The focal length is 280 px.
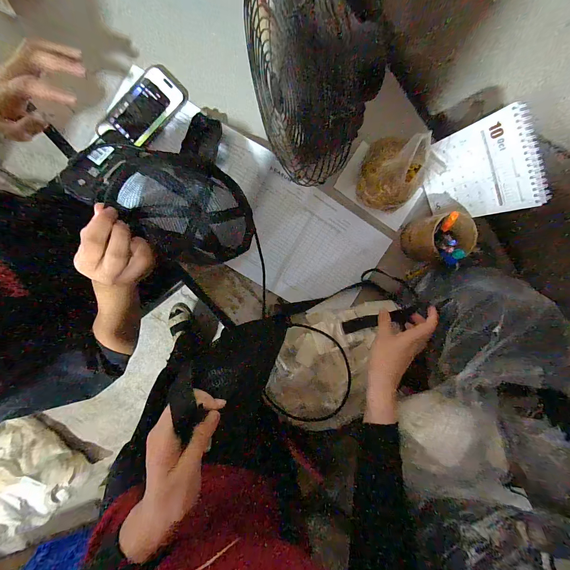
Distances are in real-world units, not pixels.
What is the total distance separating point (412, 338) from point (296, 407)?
9.26 inches

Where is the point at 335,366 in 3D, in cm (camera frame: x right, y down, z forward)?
(9.2, 15.0, 50.4)

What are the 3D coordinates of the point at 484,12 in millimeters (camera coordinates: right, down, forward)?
(293, -401, 407)

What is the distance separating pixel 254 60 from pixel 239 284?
13.57 inches

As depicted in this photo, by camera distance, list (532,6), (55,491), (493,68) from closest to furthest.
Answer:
(532,6), (493,68), (55,491)

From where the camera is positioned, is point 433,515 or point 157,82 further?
point 157,82

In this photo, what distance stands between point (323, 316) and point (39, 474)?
1.370 m

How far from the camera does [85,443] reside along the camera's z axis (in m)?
1.201

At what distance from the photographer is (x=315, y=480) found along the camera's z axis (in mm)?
446

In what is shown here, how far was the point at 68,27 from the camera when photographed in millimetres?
445

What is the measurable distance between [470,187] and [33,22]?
751 millimetres

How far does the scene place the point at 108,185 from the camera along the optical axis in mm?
385

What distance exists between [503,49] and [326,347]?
21.24 inches

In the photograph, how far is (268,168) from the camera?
489mm

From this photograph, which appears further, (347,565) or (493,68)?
(493,68)

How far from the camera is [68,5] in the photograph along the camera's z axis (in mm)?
434

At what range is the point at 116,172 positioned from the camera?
0.391m

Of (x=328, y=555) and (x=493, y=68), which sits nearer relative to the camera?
(x=328, y=555)

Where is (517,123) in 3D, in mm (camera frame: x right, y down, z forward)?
(306, -213, 365)

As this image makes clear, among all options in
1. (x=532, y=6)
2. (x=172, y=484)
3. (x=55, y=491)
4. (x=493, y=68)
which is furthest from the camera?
(x=55, y=491)

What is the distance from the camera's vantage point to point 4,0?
0.415m

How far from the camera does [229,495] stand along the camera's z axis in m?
0.435

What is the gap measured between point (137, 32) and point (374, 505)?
0.831 metres
